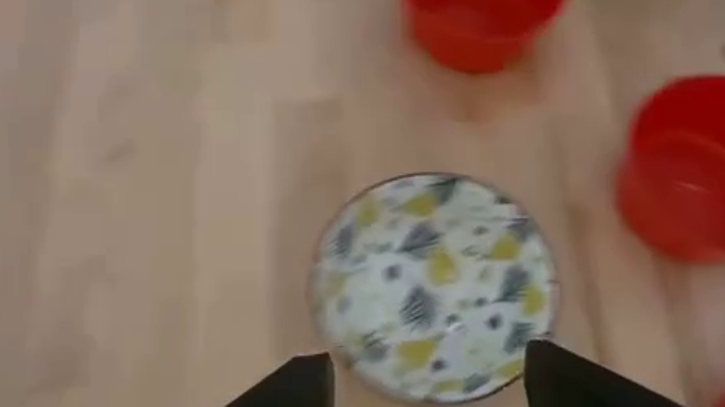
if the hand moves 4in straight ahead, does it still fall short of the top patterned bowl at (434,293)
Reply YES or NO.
YES
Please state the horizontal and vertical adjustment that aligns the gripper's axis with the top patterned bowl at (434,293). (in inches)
Go 0.9in right and 2.7in down.
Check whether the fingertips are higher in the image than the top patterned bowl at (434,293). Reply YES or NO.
NO.
